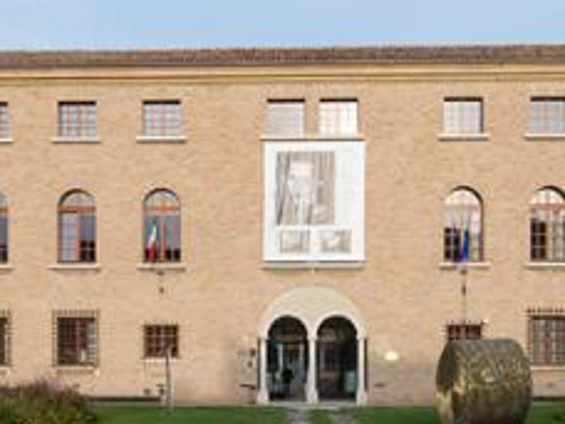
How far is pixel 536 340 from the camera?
41.3 meters

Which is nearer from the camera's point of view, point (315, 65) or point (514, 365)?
point (514, 365)

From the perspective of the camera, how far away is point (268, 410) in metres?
36.4

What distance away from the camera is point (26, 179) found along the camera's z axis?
4163 centimetres

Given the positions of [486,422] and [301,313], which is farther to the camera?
[301,313]

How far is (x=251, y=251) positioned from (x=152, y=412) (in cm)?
750

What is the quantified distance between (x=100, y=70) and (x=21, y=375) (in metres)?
9.30

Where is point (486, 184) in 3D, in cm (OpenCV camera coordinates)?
(597, -80, 4109)

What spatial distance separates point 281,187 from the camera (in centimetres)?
4120

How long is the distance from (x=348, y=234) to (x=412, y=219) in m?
1.94

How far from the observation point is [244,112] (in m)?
41.5

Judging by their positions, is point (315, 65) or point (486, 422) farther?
point (315, 65)

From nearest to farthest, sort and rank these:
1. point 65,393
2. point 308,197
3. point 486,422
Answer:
1. point 486,422
2. point 65,393
3. point 308,197

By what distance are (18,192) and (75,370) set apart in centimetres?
556

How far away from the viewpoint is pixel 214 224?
41.5 meters

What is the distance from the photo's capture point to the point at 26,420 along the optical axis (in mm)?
26474

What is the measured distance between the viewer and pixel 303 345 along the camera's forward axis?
4230 centimetres

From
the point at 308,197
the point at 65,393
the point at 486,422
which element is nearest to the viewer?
the point at 486,422

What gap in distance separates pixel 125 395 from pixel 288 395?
4917 mm

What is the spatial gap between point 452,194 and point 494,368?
47.9 feet

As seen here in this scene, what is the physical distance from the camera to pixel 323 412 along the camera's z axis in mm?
35690

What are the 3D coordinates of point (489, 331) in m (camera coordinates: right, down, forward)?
(6.02, 3.46, 41.14)

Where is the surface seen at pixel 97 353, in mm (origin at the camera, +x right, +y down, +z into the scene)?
(-5454, 4160, 41407)
